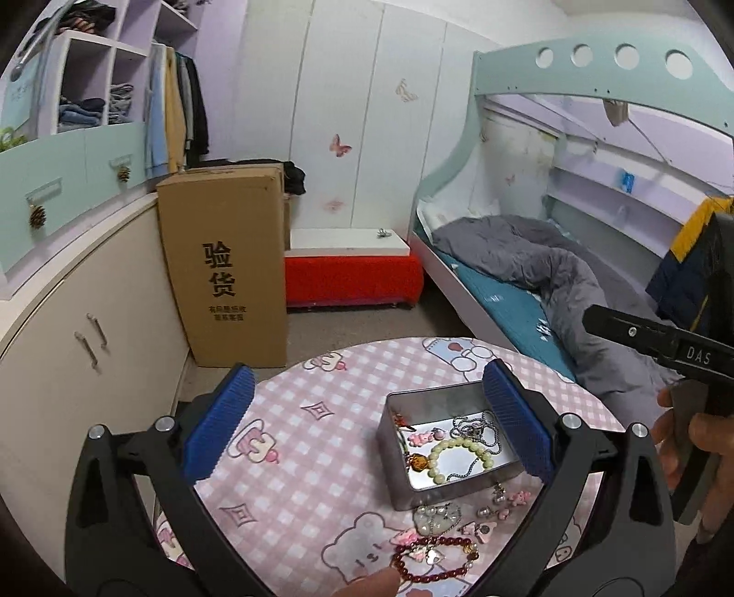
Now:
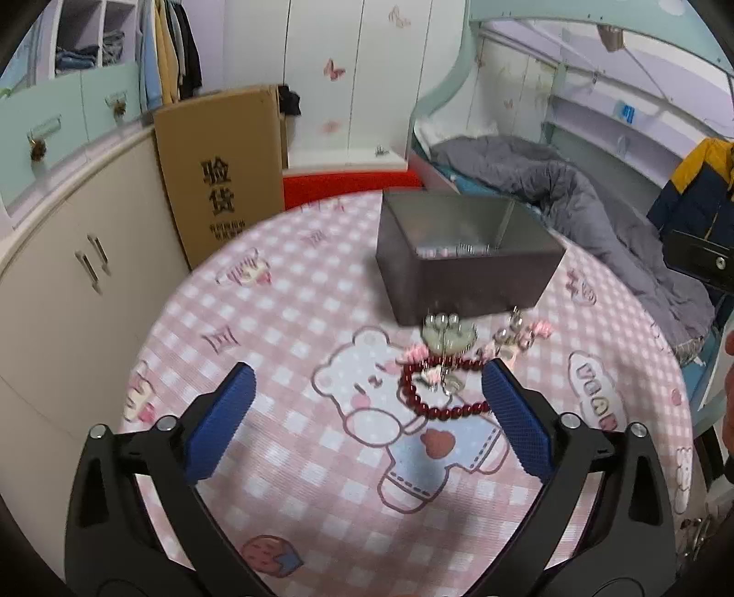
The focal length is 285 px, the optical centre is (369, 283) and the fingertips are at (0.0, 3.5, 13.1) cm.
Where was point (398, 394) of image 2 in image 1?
[390, 565]
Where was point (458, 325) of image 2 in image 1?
[445, 512]
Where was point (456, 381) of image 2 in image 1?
[438, 553]
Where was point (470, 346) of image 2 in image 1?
[454, 525]
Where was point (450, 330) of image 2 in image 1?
[438, 516]
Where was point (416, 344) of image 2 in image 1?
[407, 529]
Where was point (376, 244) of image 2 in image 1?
[377, 429]
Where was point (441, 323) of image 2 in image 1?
[430, 512]
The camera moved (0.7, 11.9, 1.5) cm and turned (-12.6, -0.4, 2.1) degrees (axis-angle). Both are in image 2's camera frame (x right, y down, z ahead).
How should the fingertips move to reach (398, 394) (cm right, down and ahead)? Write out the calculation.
Match in image 1: (390, 565)
Lens distortion: too large to triangulate
Estimated depth: about 16.9 cm
Right of the camera: about 1.8 cm
Down from the camera: about 7.0 cm
Offset = (right, down, depth) - fingertips = (1.8, 7.0, 16.9) - (0.0, 3.5, 13.1) = (1.8, 3.5, 3.8) cm
Would the fingertips close on that exact spot? no
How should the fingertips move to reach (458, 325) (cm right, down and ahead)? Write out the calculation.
Match in image 1: (445, 512)
Lens distortion: too large to triangulate
Estimated depth: about 20.4 cm
Right of the camera: about 6.7 cm
Down from the camera: about 3.1 cm
Offset = (right, down, depth) - fingertips = (6.7, 3.1, 20.4) - (0.0, 3.5, 13.1) = (6.7, -0.4, 7.3) cm
Would the fingertips close on that exact spot? no
